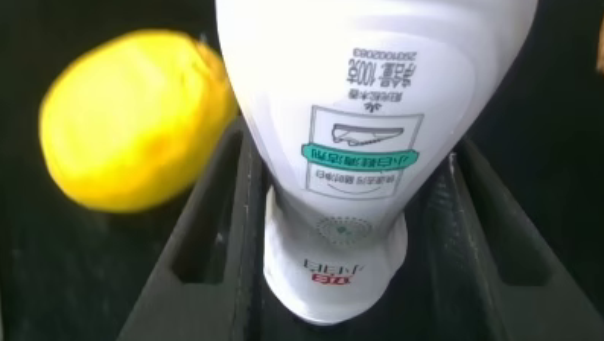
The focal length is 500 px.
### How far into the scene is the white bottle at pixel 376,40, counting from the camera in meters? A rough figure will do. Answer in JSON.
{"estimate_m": 0.08}

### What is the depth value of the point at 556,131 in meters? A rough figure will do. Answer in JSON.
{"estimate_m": 0.20}

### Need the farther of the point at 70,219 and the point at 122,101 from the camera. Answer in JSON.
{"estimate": "point at 70,219"}

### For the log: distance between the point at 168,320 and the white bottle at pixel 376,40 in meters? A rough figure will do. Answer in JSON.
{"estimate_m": 0.06}

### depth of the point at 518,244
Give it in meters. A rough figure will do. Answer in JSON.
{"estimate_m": 0.10}

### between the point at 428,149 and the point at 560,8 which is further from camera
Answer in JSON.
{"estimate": "point at 560,8"}

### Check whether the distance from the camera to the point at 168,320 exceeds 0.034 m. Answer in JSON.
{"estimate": true}

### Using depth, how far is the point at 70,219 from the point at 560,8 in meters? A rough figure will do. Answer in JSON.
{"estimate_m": 0.24}

